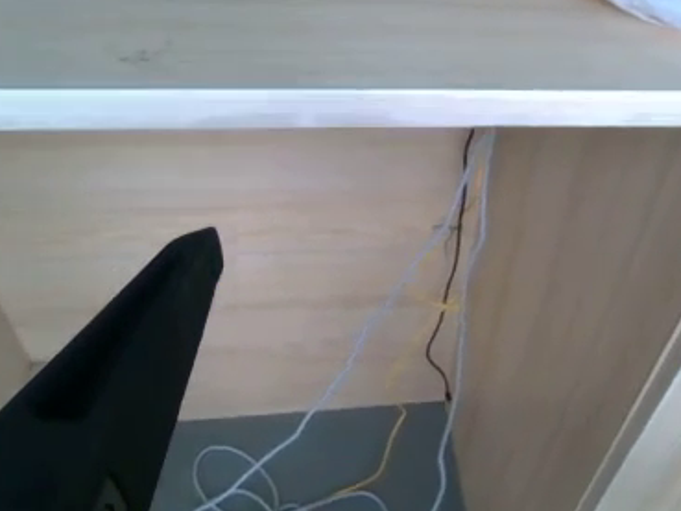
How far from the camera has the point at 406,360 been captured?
3.807ft

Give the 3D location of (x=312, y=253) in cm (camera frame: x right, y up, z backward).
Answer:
(-4.1, 0.3, -97.2)

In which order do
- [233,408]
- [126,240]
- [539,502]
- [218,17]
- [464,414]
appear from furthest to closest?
[233,408]
[464,414]
[126,240]
[539,502]
[218,17]

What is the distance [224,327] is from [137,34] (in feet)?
2.64

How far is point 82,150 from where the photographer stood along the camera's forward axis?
2.726ft

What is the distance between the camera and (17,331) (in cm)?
103.3

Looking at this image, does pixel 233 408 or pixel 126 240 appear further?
pixel 233 408

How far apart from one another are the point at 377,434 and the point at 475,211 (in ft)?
1.71

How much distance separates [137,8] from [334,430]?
0.99 m

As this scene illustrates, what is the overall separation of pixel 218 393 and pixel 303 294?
30.7 centimetres

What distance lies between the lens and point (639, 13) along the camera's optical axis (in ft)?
1.11

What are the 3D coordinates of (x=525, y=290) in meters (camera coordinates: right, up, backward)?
(0.228, -0.043, -0.735)

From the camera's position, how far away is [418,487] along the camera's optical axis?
3.653 feet

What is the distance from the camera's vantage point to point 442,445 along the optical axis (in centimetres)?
116.3

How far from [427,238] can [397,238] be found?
4.7 cm

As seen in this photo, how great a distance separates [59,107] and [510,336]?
0.66m

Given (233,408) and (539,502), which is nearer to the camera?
(539,502)

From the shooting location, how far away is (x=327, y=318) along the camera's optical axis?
3.516ft

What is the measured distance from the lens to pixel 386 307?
1.06 m

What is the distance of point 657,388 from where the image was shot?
0.45 m

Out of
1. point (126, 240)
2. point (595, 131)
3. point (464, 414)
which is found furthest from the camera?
point (464, 414)

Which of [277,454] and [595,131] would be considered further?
[277,454]

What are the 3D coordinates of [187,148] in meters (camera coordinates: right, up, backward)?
(-0.199, 0.141, -0.840)
